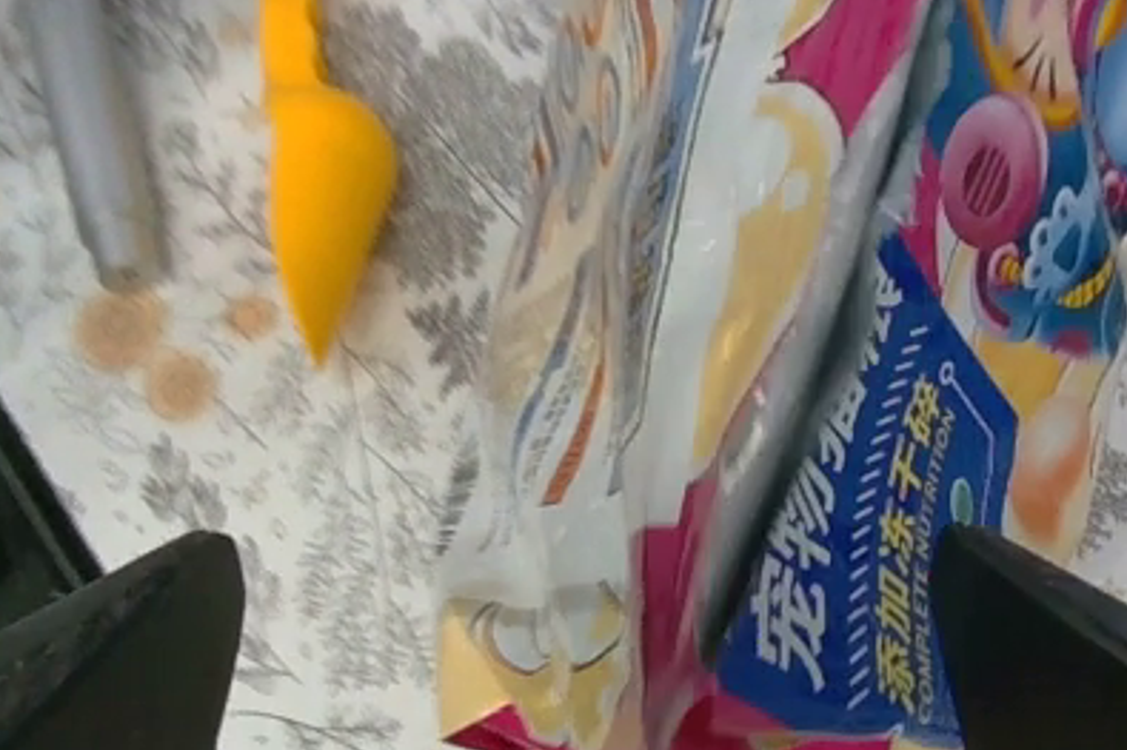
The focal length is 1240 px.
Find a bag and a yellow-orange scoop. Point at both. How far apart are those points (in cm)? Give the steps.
Bag: pixel (825, 280), depth ~ 17.6 cm
Yellow-orange scoop: pixel (332, 146), depth ~ 45.1 cm
Offset in the image plane ~ 14.9 cm
Depth offset = 45.1 - 17.6 = 27.5 cm
Straight-line distance = sqrt(offset in the image plane**2 + depth offset**2) = sqrt(14.9**2 + 27.5**2) = 31.3 cm
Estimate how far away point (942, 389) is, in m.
0.194
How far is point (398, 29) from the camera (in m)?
0.527
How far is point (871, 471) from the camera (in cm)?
18.8
